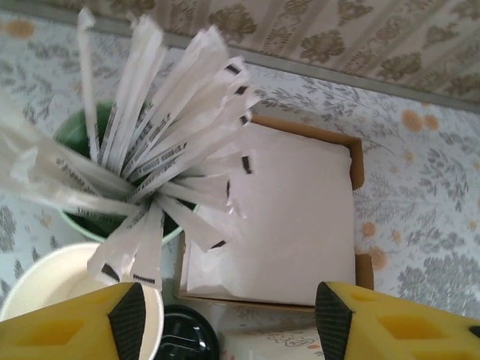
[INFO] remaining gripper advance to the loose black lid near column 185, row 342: 14.1 cm.
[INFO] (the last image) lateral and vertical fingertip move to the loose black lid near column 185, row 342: Left 4.1 cm, down 20.9 cm.
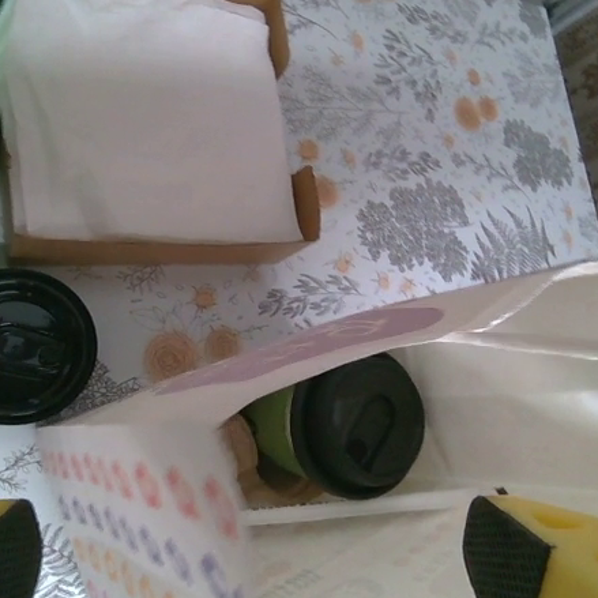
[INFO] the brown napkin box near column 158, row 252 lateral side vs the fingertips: Left.
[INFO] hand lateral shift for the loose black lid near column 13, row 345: Left 13.8 cm.
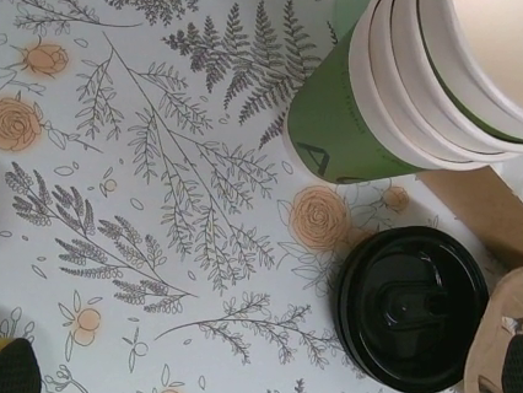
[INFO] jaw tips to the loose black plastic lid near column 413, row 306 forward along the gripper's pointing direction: 15.1 cm.
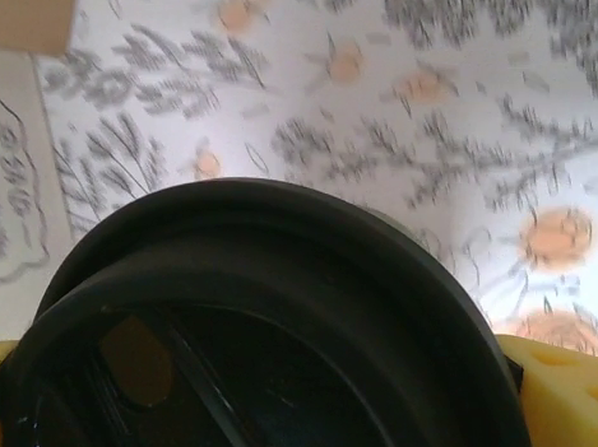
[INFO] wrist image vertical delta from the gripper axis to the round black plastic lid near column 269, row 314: Up 2.7 cm.
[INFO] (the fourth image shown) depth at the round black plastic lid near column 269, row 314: 6.5 cm.
